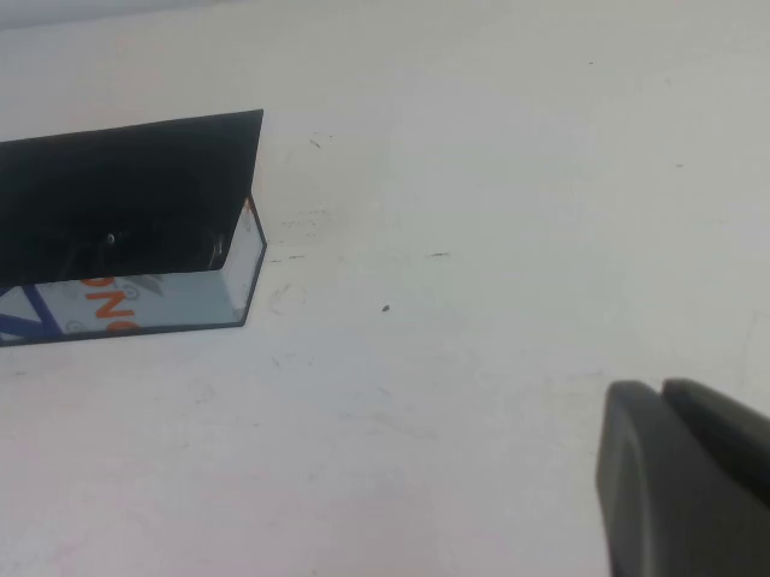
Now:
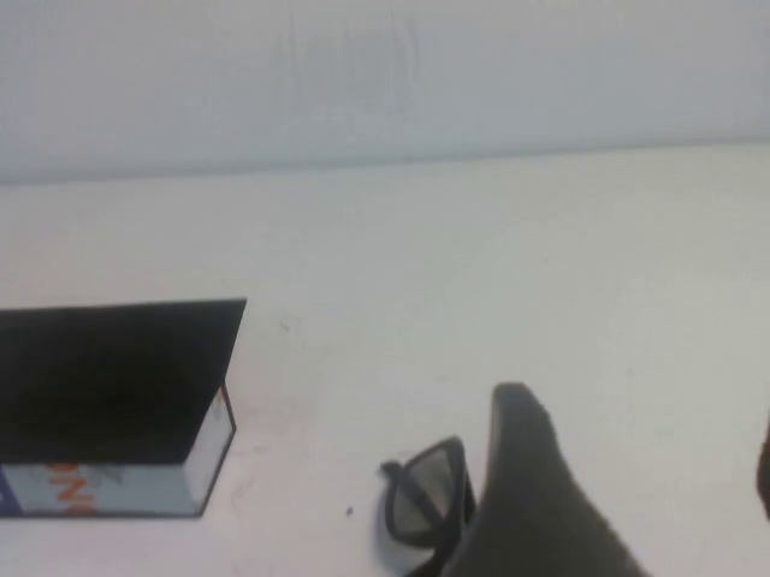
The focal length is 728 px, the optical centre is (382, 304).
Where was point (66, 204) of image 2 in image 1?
[78, 53]
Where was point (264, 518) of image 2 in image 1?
[303, 318]
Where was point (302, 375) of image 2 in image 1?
[331, 190]
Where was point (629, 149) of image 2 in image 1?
out of view
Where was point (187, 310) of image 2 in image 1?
[206, 129]
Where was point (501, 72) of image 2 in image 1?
out of view
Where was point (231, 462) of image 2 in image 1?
[266, 272]
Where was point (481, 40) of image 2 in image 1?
out of view
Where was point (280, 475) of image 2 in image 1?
[316, 280]
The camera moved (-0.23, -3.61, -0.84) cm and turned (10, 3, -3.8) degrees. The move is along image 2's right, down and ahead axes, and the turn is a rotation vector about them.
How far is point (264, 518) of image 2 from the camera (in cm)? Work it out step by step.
Match in image 1: (303, 318)
Lens distortion: small
With the camera's turn undone = (303, 318) rotated by (-10, -3, 3.8) degrees = (257, 441)
Disparity in y = 441 − 518 = -77 px
Pixels from centre = 441 − 304 = 137 px
Depth = (focal length × move down − pixels from centre × move ahead) ÷ disparity = (728 × (-3.61) − 137 × (-0.84)) ÷ (-77) = (-2628.08 − (-115.08)) ÷ (-77) = -2513 ÷ (-77) = 32.6 cm
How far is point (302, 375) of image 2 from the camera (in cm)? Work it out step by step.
Match in image 1: (331, 190)
Lens distortion: small
With the camera's turn undone = (331, 190) rotated by (-10, -3, 3.8) degrees = (297, 313)
Disparity in y = 313 − 375 = -62 px
Pixels from centre = 313 − 304 = 9 px
Depth = (focal length × move down − pixels from centre × move ahead) ÷ disparity = (728 × (-3.61) − 9 × (-0.84)) ÷ (-62) = (-2628.08 − (-7.56)) ÷ (-62) = -2620.52 ÷ (-62) = 42.3 cm
